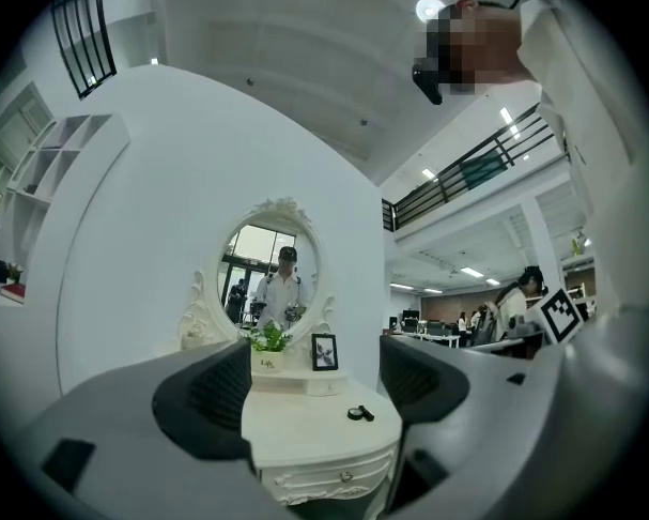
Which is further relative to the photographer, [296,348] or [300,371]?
[296,348]

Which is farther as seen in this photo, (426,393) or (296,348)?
(296,348)

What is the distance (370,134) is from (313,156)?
4.21 meters

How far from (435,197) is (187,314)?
3807mm

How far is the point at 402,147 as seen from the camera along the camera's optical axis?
3591 millimetres

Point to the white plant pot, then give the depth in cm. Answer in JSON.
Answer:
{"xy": [265, 363], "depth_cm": 48.9}

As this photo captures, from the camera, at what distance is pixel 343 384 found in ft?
1.87

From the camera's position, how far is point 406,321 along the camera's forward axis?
518.3 centimetres

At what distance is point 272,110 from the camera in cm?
99.3

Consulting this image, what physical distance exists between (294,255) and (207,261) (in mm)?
401

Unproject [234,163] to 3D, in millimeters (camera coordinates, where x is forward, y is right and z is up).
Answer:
(747, -500, 543)

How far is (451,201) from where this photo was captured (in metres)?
2.20

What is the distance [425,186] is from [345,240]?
325.9 cm

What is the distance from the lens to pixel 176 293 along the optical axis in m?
0.51

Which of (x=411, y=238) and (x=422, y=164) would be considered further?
(x=422, y=164)

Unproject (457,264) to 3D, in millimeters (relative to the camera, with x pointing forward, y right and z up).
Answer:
(3896, 3797, -149)

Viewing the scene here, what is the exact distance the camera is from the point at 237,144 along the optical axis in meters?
0.79

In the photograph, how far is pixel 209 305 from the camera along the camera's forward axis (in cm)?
54.2
